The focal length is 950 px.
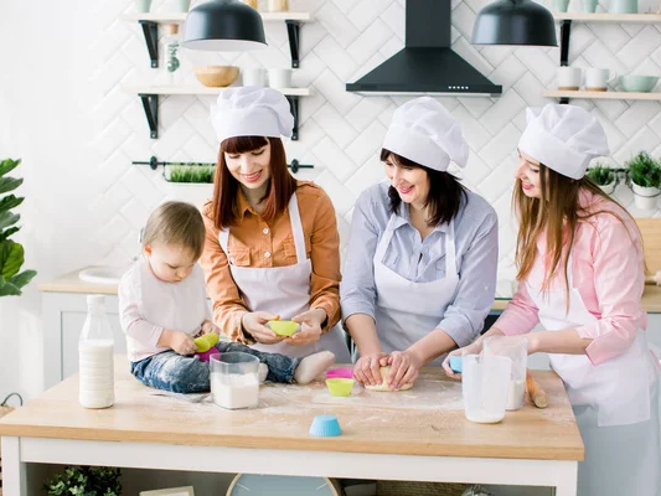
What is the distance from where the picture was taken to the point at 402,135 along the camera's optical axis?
2536 millimetres

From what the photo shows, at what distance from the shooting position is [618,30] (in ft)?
14.2

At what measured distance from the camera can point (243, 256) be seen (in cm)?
278

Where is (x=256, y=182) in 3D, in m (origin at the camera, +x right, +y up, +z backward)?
(-0.21, 0.18, -2.63)

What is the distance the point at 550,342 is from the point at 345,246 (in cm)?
219

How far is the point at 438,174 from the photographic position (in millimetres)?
2636

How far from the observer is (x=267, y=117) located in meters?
2.64

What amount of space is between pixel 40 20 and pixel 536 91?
238 cm

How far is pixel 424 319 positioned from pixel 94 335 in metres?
0.97

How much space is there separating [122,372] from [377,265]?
2.49 ft

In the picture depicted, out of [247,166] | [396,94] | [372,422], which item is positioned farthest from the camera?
[396,94]

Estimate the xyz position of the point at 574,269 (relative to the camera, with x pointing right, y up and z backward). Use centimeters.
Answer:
(62, -6, -240)

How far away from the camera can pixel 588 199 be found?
2.43 meters

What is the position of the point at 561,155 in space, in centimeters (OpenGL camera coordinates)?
(58, 23, -238)

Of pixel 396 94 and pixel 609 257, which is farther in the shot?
pixel 396 94

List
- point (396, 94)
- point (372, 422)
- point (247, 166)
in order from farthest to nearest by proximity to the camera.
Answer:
1. point (396, 94)
2. point (247, 166)
3. point (372, 422)

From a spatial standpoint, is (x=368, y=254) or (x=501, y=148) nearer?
(x=368, y=254)

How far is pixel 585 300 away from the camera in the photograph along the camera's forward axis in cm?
242

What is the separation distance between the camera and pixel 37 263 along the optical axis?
4700 mm

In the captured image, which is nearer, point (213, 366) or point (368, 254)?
point (213, 366)

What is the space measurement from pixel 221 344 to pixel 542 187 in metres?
0.94

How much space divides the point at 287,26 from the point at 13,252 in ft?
5.19

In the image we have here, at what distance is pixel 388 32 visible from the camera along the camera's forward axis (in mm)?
4418
